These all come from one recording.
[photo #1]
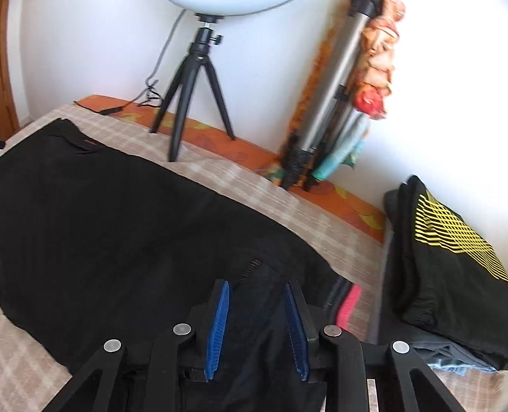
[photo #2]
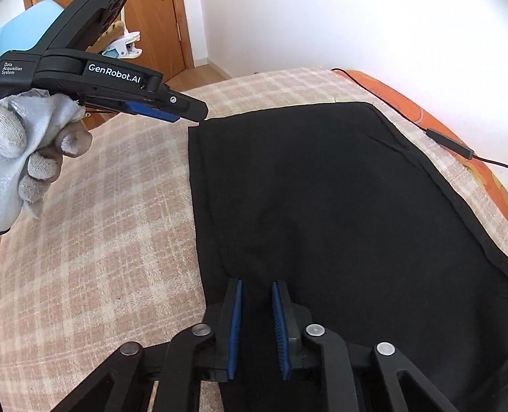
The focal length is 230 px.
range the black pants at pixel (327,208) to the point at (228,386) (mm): 120
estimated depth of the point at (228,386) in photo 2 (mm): 88
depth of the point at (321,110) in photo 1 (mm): 254
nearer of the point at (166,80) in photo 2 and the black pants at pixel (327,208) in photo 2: black pants at pixel (327,208) in photo 2
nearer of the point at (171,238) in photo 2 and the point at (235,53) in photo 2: point at (171,238) in photo 2
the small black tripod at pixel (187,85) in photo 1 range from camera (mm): 292
